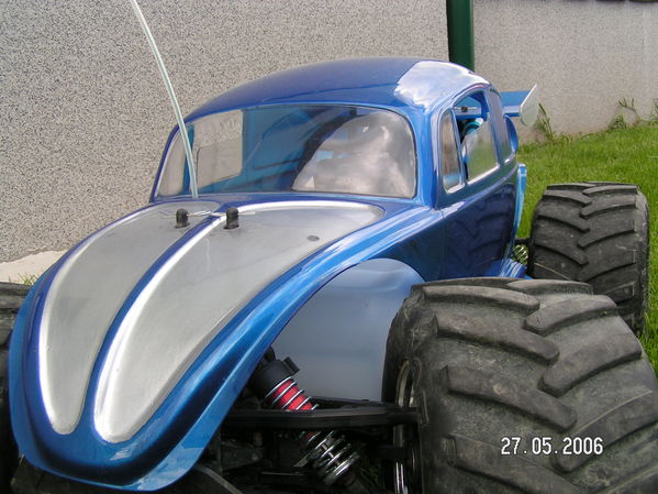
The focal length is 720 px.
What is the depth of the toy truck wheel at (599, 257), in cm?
81.9
